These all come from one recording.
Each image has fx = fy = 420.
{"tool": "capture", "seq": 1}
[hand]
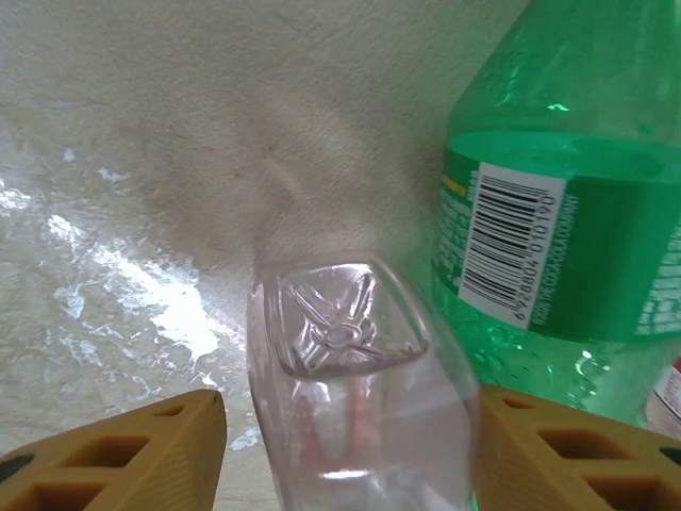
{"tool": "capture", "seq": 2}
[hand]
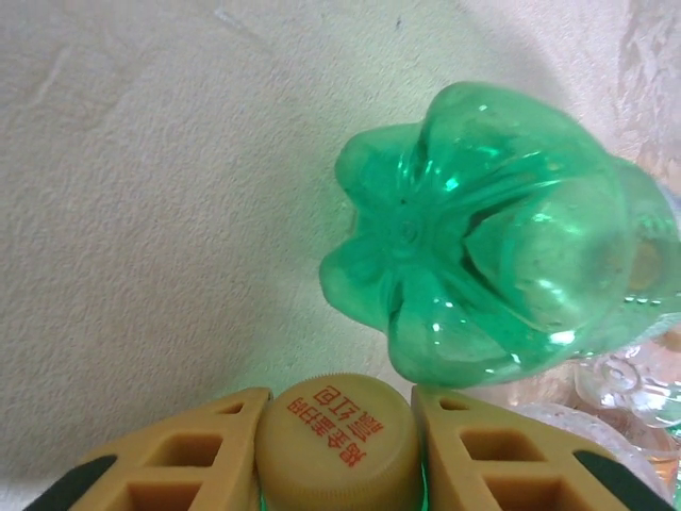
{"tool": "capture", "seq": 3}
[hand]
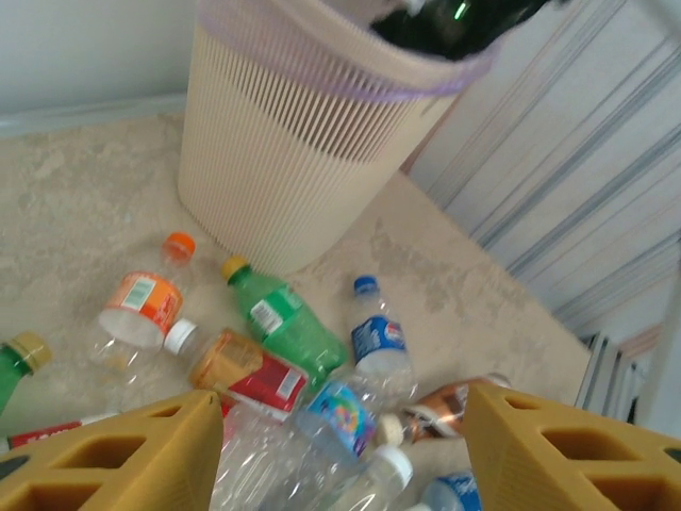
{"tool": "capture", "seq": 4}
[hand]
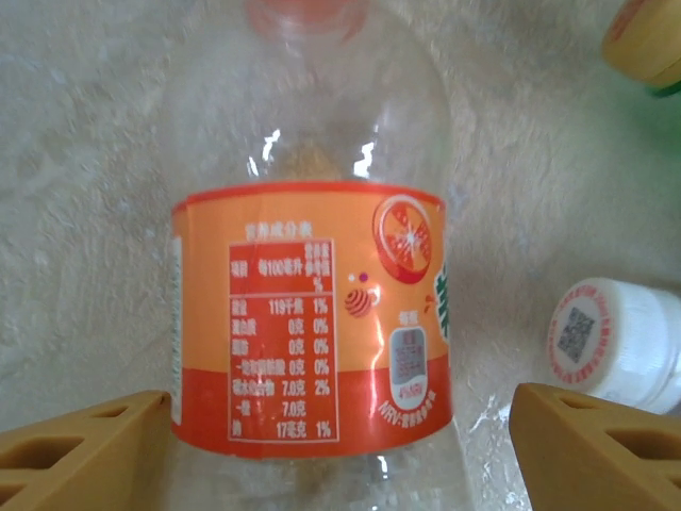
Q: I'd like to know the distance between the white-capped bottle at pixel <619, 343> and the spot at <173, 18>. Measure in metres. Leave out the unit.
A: 0.148
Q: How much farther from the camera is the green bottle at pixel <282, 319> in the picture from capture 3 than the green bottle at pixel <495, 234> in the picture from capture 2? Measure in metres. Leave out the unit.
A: 0.338
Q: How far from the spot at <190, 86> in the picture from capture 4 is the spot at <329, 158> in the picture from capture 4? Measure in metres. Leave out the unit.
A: 0.047
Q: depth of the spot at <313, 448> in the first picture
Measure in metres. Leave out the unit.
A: 0.076
